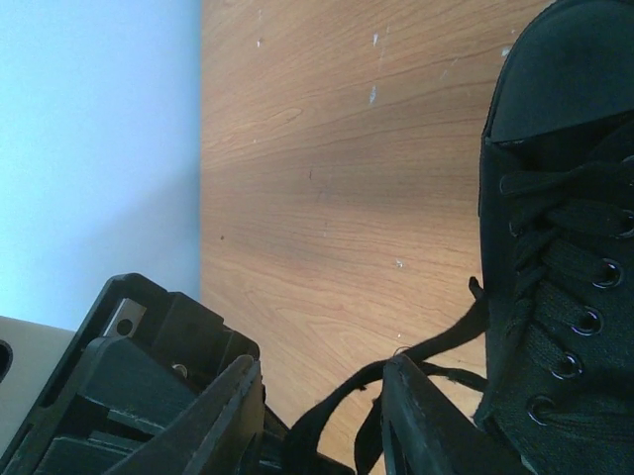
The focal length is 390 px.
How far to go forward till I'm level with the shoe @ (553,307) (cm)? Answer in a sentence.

The axial distance from the jaws to the shoe @ (553,307) is 4 cm.

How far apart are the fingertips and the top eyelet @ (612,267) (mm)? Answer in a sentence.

The gap from the gripper tips to the top eyelet @ (612,267) is around 97 mm.

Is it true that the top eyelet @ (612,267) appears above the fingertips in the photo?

Yes.

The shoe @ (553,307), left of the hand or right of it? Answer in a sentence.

For alignment with the shoe @ (553,307), the direction of travel is right.

